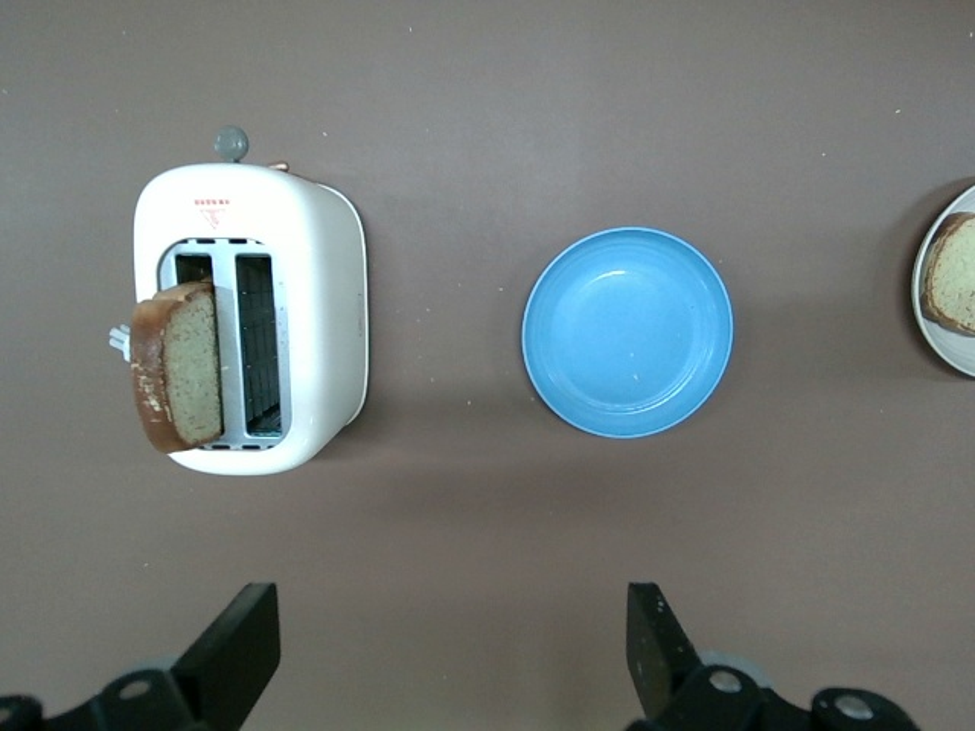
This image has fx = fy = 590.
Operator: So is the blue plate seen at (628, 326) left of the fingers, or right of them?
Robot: right
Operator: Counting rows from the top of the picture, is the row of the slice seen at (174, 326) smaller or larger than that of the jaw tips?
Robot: smaller
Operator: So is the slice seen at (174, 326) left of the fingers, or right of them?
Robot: left
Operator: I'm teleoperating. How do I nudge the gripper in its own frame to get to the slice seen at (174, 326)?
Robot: 186 mm left, then 72 mm up, then 204 mm forward
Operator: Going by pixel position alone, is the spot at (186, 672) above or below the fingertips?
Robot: below
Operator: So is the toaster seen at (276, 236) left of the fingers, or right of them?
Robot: left
